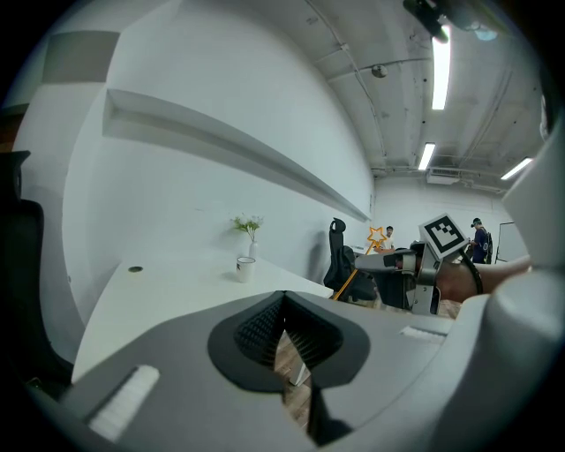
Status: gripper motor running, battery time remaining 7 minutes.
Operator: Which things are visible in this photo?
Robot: The photo shows a table, a cup, a vase with a plant, office chairs, people, ceiling lights, a star-tipped stick, grippers and a black-and-white square marker.
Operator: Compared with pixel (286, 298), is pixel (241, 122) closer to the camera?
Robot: No.
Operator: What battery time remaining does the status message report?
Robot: The status message reports 7 minutes of battery time remaining.
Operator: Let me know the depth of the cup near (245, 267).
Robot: About 50.6 cm.
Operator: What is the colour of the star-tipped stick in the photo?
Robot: The star-tipped stick is orange.
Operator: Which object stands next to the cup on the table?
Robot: A small vase holding a plant stands next to the cup.
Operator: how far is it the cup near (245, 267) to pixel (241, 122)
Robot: About 70.9 cm.
